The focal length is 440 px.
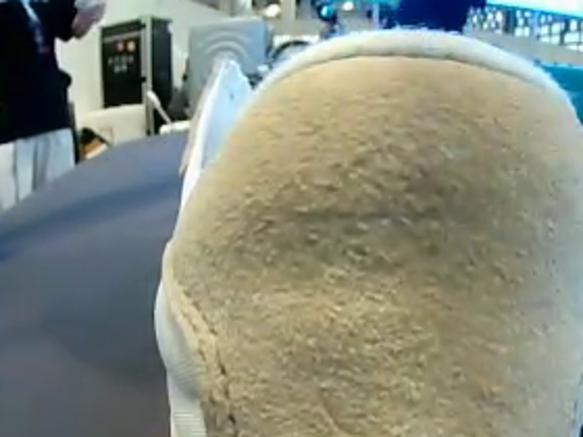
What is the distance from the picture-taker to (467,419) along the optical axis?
0.052 m

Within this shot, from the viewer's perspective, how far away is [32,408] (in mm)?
156

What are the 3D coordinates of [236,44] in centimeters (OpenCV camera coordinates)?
(-43.3, -126.8, 300.9)

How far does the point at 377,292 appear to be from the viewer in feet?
0.185

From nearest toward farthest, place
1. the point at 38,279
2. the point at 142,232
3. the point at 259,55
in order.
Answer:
the point at 38,279, the point at 142,232, the point at 259,55

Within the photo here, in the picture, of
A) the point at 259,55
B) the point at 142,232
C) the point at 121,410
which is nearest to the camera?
the point at 121,410

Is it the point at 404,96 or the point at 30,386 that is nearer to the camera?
the point at 404,96

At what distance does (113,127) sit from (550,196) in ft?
15.510

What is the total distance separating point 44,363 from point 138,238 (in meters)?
0.153

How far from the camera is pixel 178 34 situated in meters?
5.309

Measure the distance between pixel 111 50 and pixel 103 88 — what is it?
46.2cm

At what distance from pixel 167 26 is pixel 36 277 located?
532.0 cm

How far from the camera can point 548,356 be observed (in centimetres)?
5.6

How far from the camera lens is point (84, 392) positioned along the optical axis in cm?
16.6

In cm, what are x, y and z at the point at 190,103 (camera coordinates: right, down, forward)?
(-79.9, -91.4, 329.5)

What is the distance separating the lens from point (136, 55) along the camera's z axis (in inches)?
184.18

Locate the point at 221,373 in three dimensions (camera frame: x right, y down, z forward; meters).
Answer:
(-0.011, 0.022, 0.061)

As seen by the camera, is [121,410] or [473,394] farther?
[121,410]

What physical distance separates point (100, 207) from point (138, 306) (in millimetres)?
232

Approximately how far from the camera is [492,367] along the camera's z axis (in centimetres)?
5.4

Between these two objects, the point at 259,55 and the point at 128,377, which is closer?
the point at 128,377

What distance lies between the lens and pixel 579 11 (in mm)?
1232

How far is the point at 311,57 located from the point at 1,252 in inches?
15.06
